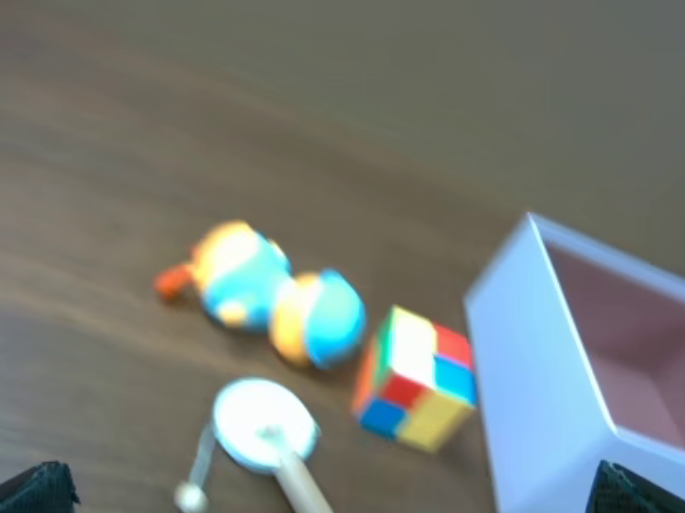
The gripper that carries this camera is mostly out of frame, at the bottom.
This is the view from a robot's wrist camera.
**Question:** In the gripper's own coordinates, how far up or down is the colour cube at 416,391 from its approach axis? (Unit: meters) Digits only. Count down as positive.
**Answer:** 0.097

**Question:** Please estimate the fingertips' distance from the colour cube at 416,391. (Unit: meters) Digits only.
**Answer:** 0.195

